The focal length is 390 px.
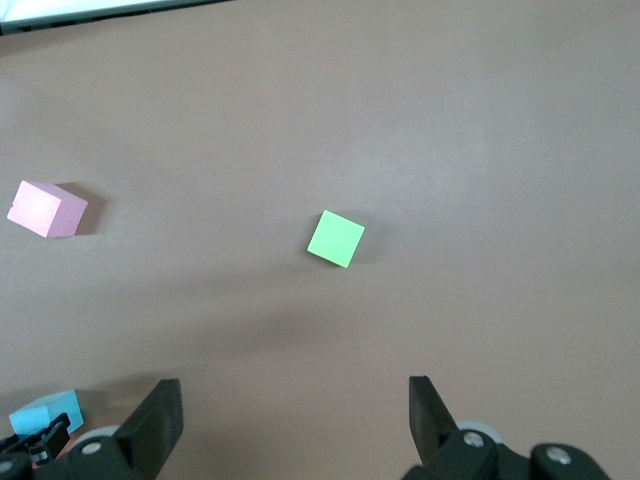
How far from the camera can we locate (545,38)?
1.806ft

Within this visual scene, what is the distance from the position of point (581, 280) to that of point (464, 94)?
0.326 meters

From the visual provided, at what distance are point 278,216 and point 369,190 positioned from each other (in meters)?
0.142

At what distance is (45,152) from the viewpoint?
59.6 cm

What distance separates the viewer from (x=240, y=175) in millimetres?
584

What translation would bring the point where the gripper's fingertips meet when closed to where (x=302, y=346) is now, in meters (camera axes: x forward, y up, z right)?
(0.434, -0.102, -0.020)

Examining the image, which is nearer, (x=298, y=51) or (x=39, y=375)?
(x=298, y=51)

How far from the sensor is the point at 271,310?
59.6 cm

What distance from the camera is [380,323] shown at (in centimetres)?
59.0

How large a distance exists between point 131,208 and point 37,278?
0.193 metres

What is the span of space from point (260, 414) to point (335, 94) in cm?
50.6

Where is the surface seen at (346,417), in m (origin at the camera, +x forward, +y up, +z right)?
(0.603, -0.275, 0.037)

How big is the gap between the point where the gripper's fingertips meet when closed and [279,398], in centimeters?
48.3

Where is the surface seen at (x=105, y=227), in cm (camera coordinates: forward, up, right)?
(60.0, 2.2, -33.9)

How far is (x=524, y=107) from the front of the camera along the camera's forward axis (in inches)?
21.98

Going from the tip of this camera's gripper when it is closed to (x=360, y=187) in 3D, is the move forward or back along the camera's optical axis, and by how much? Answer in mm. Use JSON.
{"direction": "forward", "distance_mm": 414}

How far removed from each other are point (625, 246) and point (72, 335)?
0.860 meters

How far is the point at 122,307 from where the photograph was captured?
607 millimetres

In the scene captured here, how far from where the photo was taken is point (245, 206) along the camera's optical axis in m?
0.587

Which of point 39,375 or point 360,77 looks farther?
point 39,375

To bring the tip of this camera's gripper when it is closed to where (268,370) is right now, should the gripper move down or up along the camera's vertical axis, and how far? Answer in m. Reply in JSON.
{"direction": "down", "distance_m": 0.142}

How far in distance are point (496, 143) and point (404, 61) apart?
0.180 m

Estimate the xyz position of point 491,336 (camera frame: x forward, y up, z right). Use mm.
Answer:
(584, -144, 256)

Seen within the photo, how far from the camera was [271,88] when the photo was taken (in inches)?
22.59
